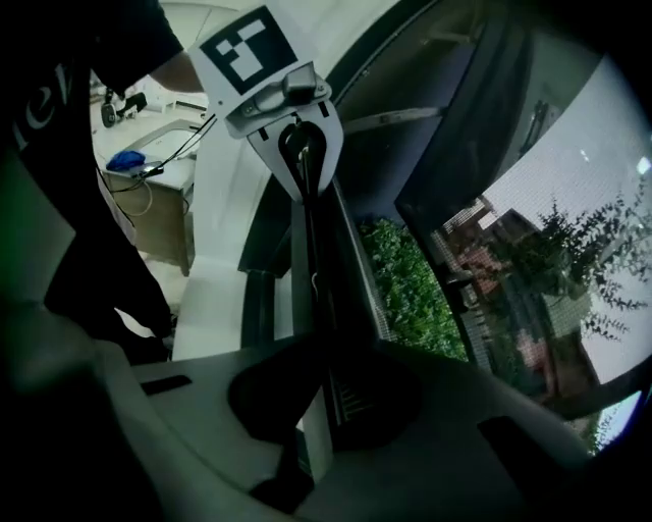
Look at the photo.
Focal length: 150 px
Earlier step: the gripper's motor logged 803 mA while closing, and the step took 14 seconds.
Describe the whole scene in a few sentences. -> A gripper with a black and white marker above it is held at a window frame, with green leaves and brick-coloured buildings visible outside. On the left, a person in dark clothes stands in a bright room. Behind them is a desk-like piece of furniture with a blue item and dark cables on it.
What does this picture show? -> A wide-angle view from a gripper at a window, with a person in dark clothes indoors on the left and greenery and buildings outside on the right.
So how far away from us is the point at [316, 138] in this picture? -> 14.8 cm
I'd like the distance from the camera to the point at [354, 164]. -> 39.5 cm
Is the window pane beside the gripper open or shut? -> Open
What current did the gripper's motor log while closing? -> 803 mA
